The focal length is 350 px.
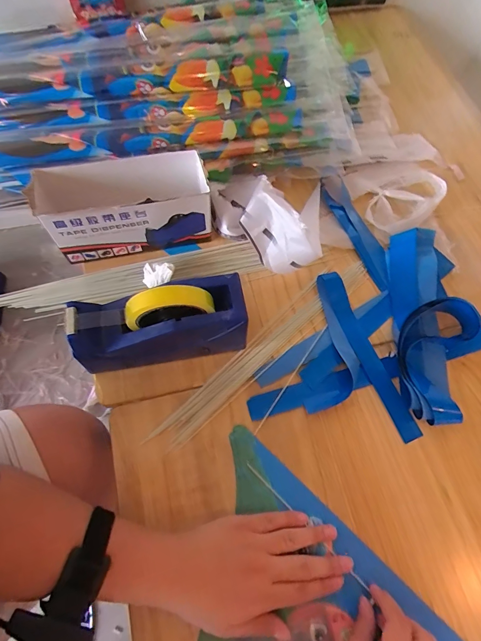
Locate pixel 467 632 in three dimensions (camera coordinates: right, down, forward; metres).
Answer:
(0.239, 0.329, 0.366)

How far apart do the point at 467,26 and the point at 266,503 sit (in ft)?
3.94

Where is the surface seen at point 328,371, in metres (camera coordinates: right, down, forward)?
(0.117, 0.067, 0.459)

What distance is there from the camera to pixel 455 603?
1.220 feet

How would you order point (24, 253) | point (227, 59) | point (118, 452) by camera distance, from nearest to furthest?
1. point (118, 452)
2. point (227, 59)
3. point (24, 253)

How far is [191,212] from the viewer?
0.46 metres

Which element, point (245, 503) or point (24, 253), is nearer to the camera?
point (245, 503)

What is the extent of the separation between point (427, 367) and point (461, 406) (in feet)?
0.20

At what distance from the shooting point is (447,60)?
951 millimetres

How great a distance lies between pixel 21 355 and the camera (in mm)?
972

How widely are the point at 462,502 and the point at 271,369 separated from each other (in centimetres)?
26.9

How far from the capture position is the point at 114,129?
514 mm

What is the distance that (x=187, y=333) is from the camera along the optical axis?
39.1 centimetres

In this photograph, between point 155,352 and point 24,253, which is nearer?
point 155,352

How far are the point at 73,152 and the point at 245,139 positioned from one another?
0.26 meters

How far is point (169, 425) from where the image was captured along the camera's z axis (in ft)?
1.40

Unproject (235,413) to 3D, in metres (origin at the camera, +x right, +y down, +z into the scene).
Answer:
(-0.007, 0.117, 0.437)

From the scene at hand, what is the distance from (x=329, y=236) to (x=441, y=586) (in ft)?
1.49

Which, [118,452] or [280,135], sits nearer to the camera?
[118,452]

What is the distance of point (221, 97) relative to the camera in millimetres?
536

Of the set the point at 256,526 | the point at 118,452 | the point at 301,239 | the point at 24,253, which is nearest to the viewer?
the point at 256,526

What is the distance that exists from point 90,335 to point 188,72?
417mm

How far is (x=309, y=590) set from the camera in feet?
1.16
